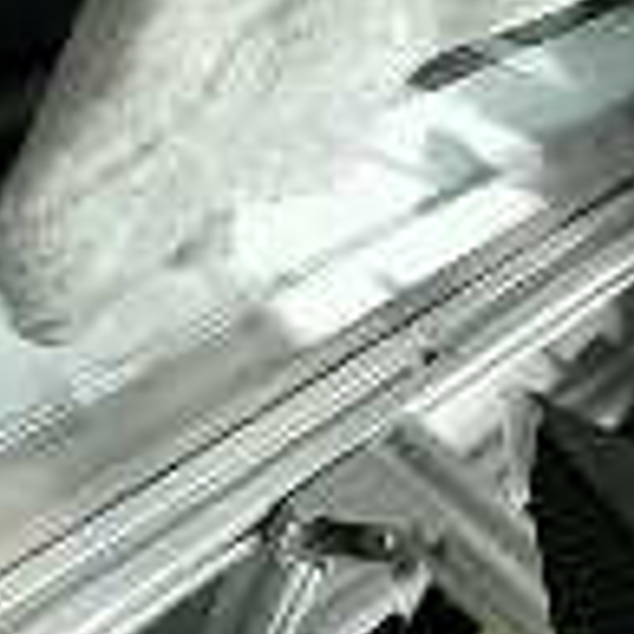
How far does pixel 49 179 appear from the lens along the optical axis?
0.787 ft

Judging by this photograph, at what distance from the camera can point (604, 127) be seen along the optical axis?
18.69 inches

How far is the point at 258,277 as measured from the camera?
1.221 ft

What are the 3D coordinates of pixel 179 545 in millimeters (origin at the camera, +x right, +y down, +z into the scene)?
(-34, 57, 393)

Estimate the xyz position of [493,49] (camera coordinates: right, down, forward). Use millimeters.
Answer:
(43, -66, 387)

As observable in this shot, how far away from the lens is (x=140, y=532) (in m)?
0.390

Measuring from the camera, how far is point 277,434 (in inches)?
16.11

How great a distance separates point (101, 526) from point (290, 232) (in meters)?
0.085

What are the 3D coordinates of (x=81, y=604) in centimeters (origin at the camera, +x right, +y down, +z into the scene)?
(-5.6, 6.8, 37.3)

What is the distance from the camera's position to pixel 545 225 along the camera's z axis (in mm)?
480

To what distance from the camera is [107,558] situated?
0.383m

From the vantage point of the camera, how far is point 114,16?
0.229 metres

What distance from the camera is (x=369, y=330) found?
435 mm

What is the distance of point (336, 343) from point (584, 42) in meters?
0.105

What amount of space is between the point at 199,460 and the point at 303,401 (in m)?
0.038
